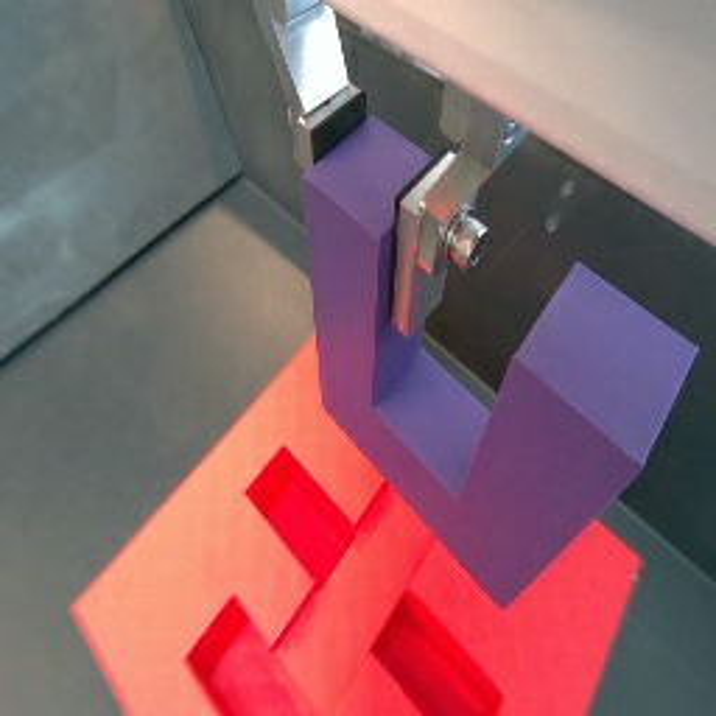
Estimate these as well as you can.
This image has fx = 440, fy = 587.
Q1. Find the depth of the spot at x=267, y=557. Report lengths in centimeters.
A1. 25.3

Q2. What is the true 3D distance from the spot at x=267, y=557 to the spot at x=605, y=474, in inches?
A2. 7.8

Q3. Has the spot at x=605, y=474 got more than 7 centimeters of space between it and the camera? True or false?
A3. true

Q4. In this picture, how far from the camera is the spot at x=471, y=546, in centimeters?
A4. 17.2

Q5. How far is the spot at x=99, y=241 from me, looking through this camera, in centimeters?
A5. 41.8

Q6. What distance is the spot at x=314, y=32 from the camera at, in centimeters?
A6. 12.7

